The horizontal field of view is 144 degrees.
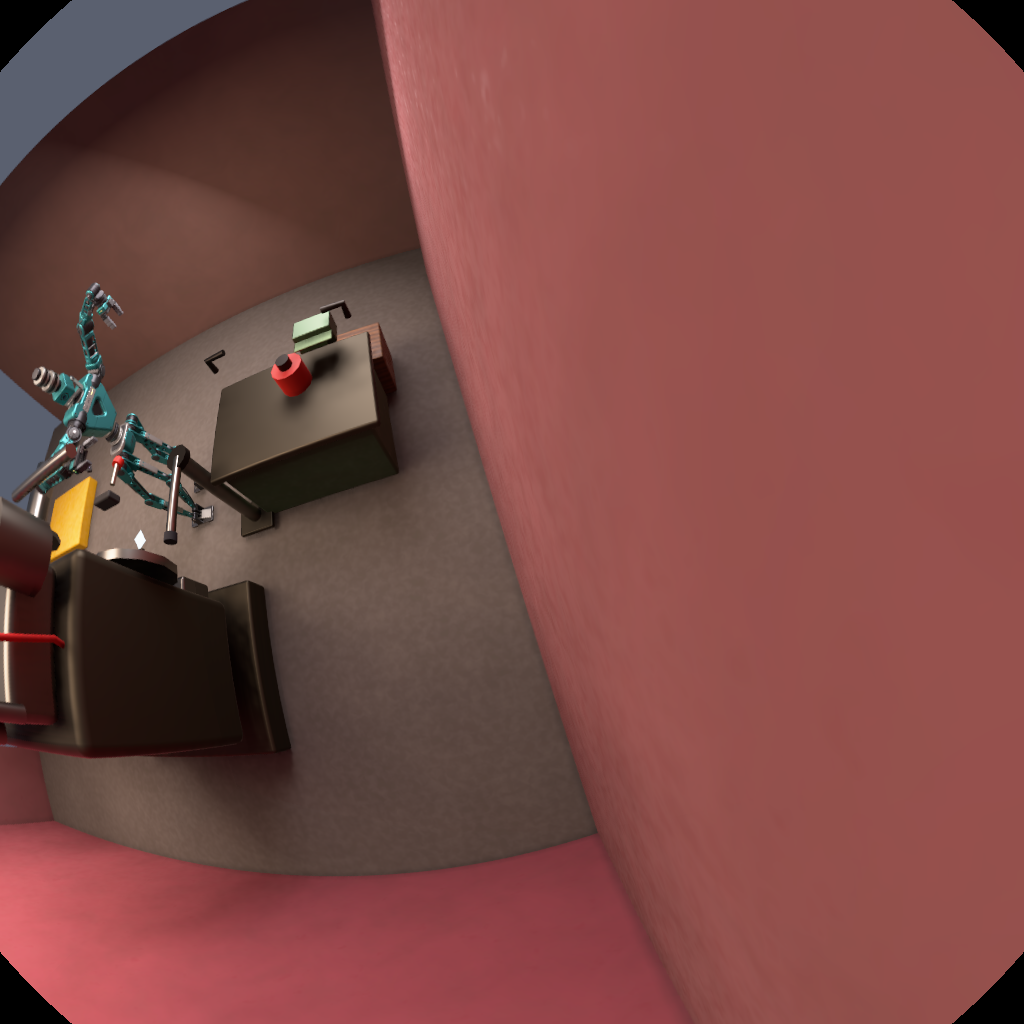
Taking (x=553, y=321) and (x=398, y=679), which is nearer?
(x=553, y=321)

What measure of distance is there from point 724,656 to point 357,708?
210.1cm

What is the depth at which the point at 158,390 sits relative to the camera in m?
2.800

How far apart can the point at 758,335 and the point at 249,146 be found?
3.795 metres

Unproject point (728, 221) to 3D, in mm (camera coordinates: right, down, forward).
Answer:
(67, -89, 90)

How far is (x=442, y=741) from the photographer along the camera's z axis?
5.782 feet

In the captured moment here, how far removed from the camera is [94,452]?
259.9 cm

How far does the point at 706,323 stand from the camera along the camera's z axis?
12.4 cm

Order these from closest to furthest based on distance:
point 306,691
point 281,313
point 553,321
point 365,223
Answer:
1. point 553,321
2. point 306,691
3. point 365,223
4. point 281,313

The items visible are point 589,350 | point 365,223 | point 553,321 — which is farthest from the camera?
point 365,223

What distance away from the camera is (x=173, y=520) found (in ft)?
4.484

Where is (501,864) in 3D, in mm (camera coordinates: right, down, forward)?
(-51, 1701, 1447)

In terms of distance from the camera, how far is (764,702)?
14.3 centimetres

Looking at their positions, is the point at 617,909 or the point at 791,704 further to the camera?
the point at 617,909

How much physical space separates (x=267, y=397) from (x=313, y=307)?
65.89 inches

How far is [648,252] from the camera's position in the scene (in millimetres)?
140

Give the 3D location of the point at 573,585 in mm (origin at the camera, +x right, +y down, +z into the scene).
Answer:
(84, 100, 544)

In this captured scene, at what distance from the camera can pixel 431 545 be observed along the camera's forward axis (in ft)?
7.044

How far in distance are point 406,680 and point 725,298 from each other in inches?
82.07

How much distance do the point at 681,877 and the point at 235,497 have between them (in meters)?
2.447

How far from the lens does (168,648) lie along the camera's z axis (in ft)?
3.795

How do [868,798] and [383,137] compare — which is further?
[383,137]

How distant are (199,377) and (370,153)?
2436mm
